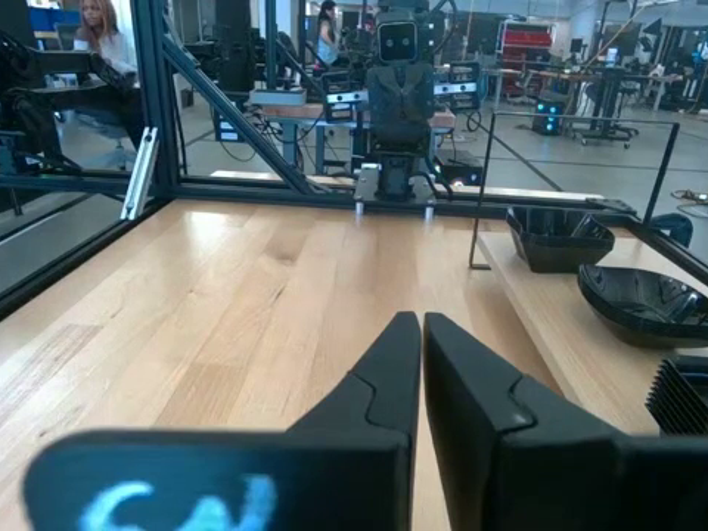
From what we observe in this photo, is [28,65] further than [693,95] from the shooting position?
No

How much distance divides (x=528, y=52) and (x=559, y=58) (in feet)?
0.884

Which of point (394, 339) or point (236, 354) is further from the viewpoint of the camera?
point (236, 354)

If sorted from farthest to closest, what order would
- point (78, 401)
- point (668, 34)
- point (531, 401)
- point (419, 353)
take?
point (668, 34) → point (78, 401) → point (419, 353) → point (531, 401)

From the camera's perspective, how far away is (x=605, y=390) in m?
0.357

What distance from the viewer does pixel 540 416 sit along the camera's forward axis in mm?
62

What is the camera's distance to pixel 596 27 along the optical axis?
3.685 metres

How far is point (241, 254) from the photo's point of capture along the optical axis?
0.567 meters

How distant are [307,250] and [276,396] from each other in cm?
25.7

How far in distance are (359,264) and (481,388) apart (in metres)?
0.484

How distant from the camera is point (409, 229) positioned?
0.649 m

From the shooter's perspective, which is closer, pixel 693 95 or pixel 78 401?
pixel 78 401

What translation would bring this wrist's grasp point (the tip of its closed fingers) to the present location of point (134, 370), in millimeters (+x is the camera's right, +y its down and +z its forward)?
(-184, 64, 268)

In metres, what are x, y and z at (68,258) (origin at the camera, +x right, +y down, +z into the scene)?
(-0.317, -0.007, 0.540)

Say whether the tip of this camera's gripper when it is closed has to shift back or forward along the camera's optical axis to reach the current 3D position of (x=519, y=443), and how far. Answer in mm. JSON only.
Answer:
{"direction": "back", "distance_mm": 53}

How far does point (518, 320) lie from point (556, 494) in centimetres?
45.0

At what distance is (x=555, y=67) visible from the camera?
3766mm

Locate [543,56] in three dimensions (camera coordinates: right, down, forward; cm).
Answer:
(151.0, -165.9, 372.9)

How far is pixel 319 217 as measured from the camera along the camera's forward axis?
26.59 inches

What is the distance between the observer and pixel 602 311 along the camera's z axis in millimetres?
410

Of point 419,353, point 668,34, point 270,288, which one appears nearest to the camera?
point 419,353

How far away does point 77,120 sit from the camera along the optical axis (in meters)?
0.804

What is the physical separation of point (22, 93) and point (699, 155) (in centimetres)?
441.5

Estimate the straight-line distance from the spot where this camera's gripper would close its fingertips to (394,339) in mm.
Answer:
21

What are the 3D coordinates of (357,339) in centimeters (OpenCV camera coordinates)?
(0.4, 6.5, 42.3)

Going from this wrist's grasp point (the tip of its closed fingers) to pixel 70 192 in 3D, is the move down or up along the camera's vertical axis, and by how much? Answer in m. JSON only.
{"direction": "up", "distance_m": 0.133}

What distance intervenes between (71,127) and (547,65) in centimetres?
383.1
